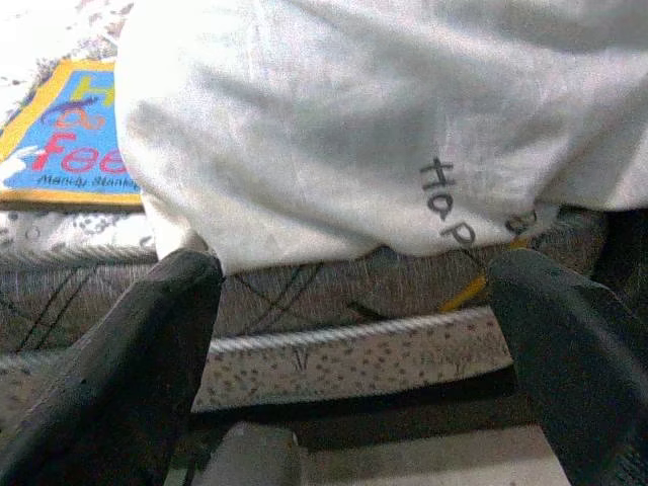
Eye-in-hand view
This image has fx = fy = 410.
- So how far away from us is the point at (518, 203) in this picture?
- around 212 millimeters
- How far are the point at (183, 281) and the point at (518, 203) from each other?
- around 184 millimeters
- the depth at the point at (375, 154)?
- around 204 millimeters
